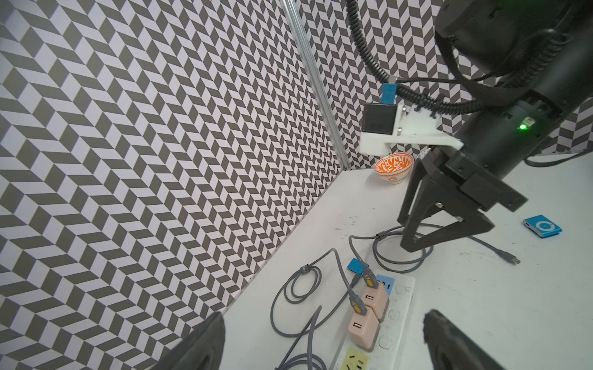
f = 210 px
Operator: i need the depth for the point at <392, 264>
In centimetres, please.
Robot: 42.6cm.
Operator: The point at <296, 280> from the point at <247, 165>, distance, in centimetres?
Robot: 31.1cm.
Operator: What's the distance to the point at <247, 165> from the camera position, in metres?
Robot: 0.567m.
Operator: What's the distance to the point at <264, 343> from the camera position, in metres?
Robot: 0.407m.
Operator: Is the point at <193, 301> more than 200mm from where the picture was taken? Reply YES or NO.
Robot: YES.
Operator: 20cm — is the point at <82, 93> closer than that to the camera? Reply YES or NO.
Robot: NO.
